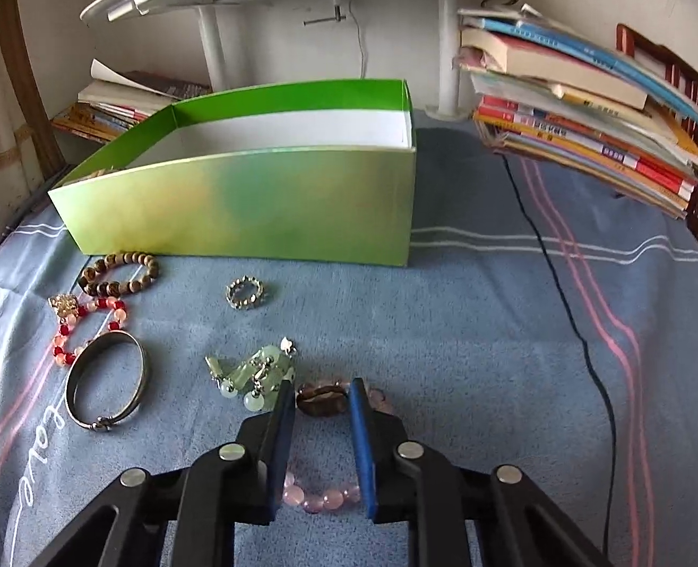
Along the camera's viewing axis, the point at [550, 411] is 12.2 centimeters out.
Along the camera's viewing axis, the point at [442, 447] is 11.7 centimeters out.
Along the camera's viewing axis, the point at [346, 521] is 9.7 centimeters out.
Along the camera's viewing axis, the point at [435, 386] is 13.7 centimeters out.
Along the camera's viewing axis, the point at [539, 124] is 27.6 centimeters out.
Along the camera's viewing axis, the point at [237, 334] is 16.1 centimeters out.
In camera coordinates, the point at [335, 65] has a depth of 44.9 centimeters.
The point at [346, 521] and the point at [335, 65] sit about 56.8 centimeters from each other.
